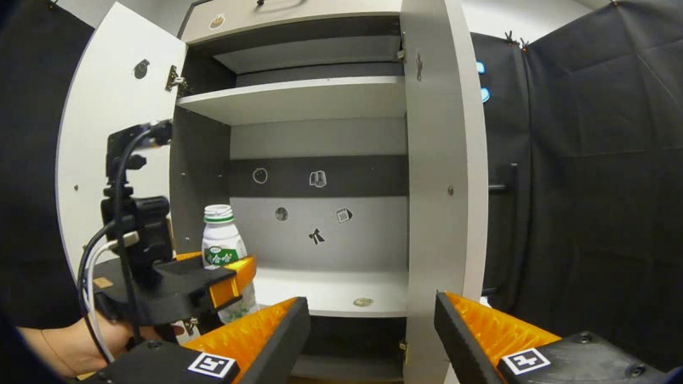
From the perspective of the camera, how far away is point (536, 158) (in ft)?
3.020

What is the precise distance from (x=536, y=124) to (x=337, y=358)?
1.192 m

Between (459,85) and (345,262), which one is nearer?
(459,85)

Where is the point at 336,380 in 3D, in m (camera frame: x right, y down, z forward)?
(-0.023, 0.445, 0.441)

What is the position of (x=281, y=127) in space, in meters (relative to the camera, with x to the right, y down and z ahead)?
(-0.171, -0.203, 0.742)

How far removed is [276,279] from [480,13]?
160.4 cm

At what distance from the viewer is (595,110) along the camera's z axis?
0.579m

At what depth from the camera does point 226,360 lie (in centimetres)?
7.3

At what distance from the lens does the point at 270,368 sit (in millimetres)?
82

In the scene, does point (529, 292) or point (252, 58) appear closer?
point (252, 58)

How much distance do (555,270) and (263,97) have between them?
3.811 feet

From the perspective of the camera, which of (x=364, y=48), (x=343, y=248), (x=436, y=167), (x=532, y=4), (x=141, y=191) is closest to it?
(x=436, y=167)

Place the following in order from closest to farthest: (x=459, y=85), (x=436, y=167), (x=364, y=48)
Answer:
(x=459, y=85) < (x=436, y=167) < (x=364, y=48)

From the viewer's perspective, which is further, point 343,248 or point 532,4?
point 532,4

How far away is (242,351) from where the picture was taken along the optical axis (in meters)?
0.088

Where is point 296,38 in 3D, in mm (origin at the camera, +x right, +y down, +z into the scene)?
(-108, -377, 506)

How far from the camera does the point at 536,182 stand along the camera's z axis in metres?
0.925

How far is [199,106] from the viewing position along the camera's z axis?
0.516 m

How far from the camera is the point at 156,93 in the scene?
1.296 ft

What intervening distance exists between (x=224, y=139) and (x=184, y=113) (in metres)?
0.209

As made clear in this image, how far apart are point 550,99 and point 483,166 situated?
1065 millimetres

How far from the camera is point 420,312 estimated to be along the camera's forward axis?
31.0cm

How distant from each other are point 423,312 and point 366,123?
56.6 cm
